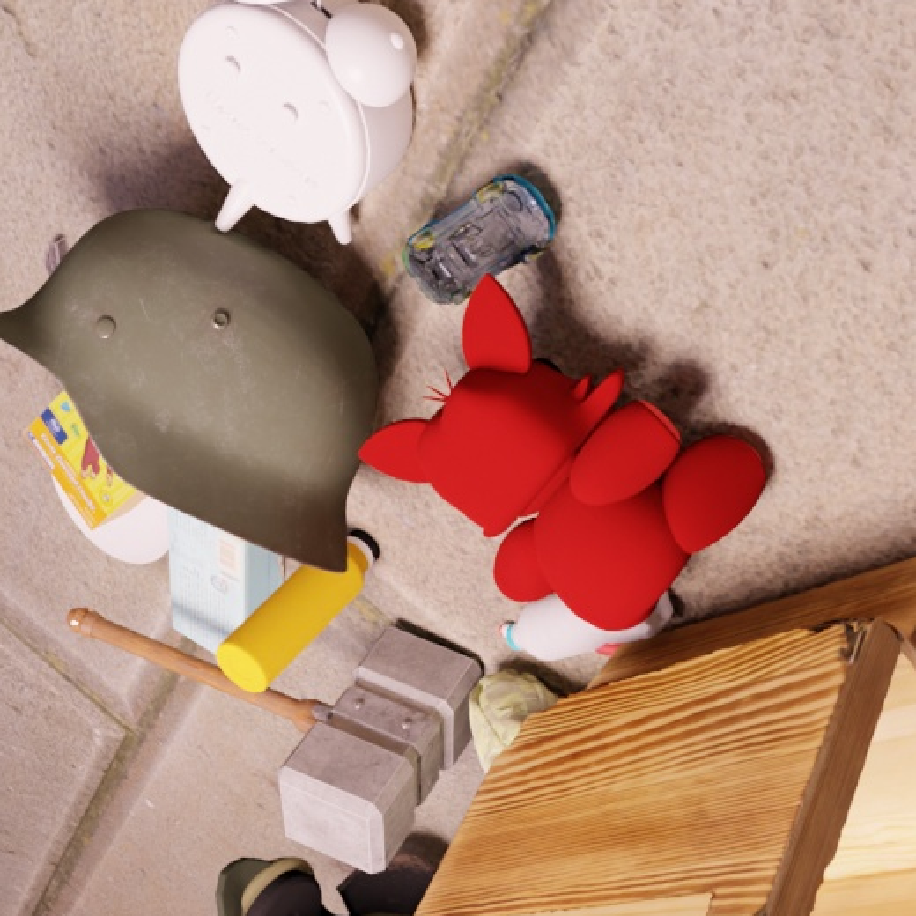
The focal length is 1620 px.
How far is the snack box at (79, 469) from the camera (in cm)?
118.2
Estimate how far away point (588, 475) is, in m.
0.866
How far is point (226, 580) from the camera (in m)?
1.217
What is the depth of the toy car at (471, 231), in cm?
90.4
